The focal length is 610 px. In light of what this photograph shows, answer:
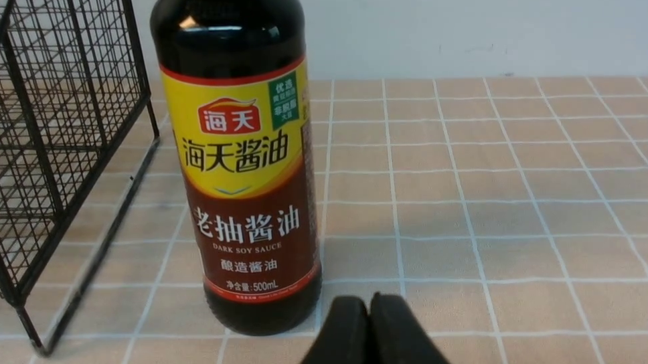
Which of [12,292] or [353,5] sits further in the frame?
[353,5]

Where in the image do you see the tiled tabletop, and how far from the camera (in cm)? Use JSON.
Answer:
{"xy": [543, 199], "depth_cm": 43.3}

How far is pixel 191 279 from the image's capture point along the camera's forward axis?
384mm

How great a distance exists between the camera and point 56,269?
0.397 meters

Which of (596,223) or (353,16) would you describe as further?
(353,16)

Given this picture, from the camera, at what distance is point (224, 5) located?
0.240 m

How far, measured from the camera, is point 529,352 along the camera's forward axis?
1.044 ft

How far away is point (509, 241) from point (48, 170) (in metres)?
0.282

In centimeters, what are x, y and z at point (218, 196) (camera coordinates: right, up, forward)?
(-4.9, -0.7, 28.4)

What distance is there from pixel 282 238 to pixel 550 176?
0.247 m

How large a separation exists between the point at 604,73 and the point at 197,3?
0.487m

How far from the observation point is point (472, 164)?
0.476 m

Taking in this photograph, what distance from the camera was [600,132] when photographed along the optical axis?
50.7 cm

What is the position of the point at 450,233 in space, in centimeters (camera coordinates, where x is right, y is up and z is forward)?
(8.5, -3.5, 40.6)

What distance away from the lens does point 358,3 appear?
1.869 feet

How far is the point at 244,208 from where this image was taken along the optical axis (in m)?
0.287

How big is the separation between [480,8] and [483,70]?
6.5 cm

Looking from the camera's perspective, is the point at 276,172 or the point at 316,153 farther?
the point at 316,153
